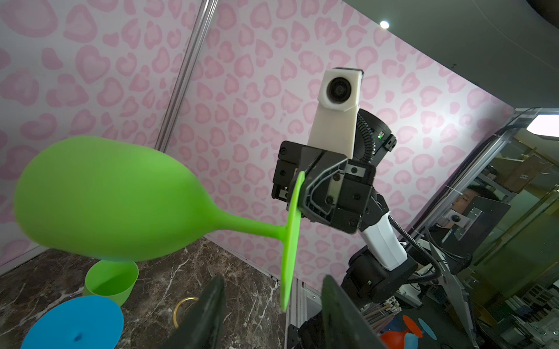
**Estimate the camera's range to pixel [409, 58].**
63.4 centimetres

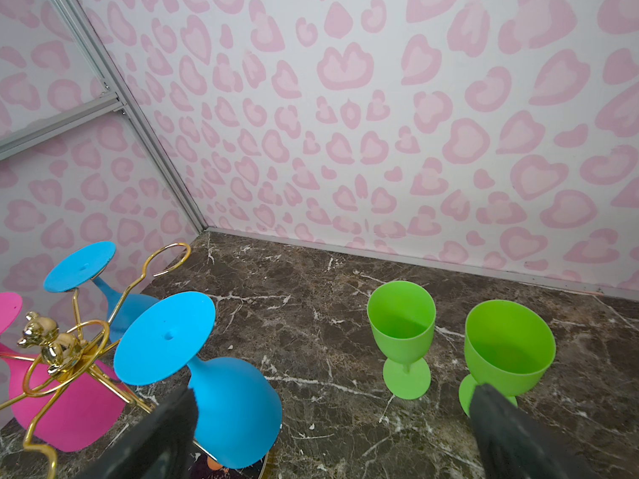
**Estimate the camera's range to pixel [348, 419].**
42.9 centimetres

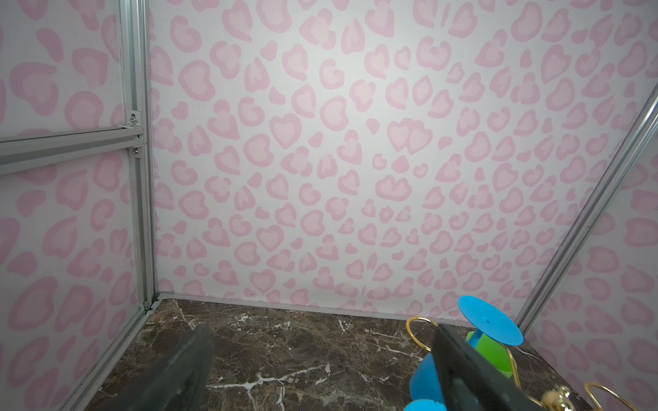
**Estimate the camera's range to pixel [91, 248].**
43.1 centimetres

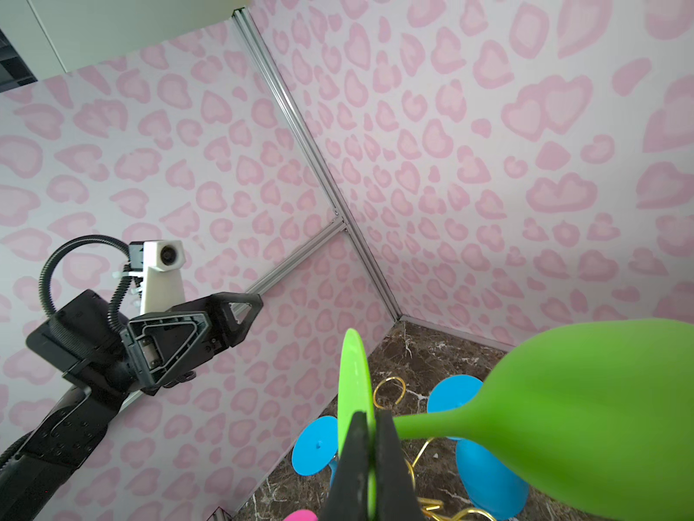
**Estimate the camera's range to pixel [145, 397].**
70.6 centimetres

